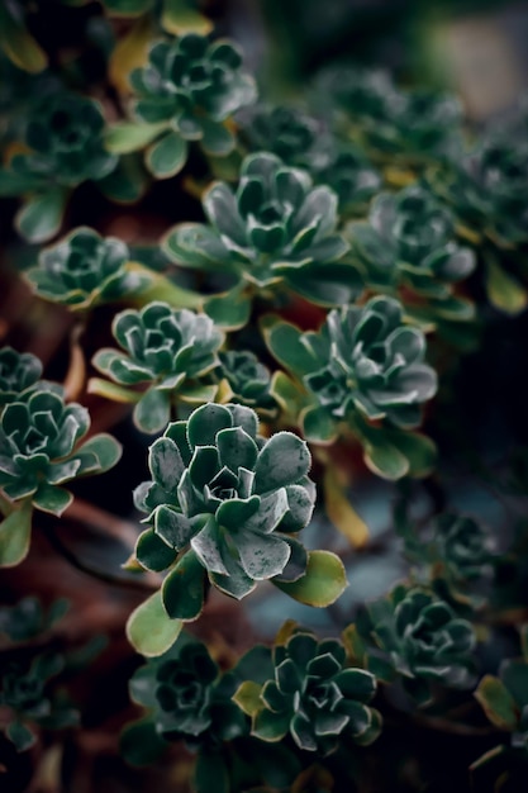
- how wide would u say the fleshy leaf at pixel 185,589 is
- 0.013 m
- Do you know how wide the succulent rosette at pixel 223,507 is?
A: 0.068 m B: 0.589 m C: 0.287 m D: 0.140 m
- A: 0.068 m
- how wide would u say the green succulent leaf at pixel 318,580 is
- 0.018 m
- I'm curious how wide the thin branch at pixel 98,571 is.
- 0.004 m
